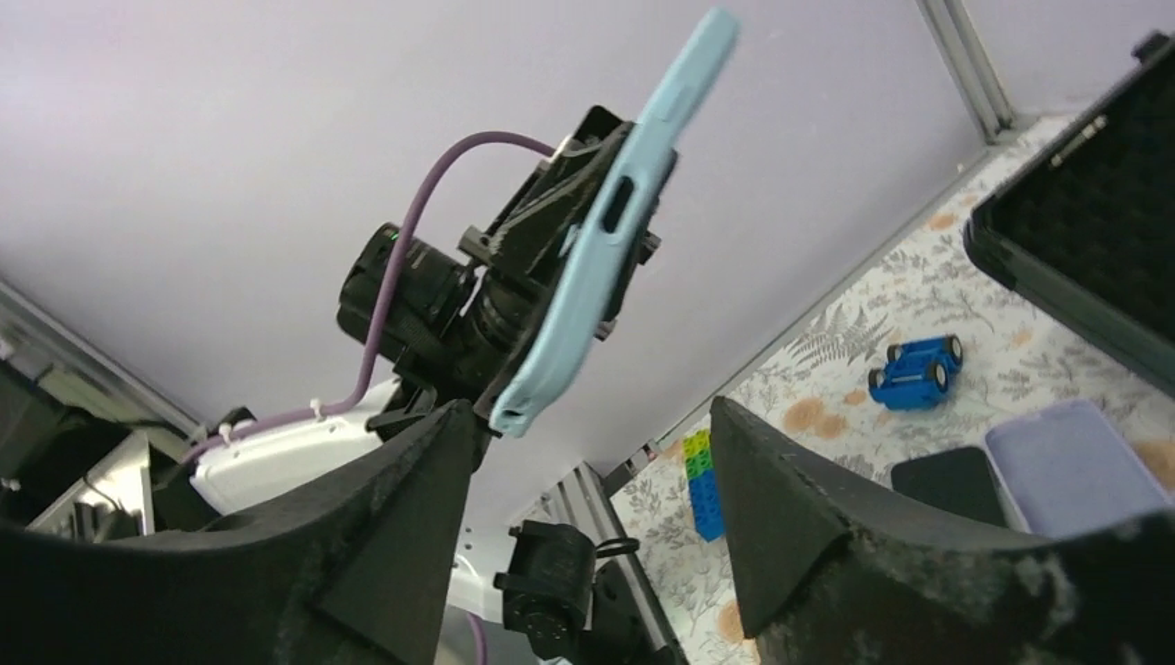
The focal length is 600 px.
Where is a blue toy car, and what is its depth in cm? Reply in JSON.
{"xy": [912, 384], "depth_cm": 49.3}
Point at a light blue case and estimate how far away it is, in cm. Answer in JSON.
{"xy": [711, 35], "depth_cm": 19.0}
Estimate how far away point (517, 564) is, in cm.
47.6
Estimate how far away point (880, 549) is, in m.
0.060
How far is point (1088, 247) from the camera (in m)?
0.359
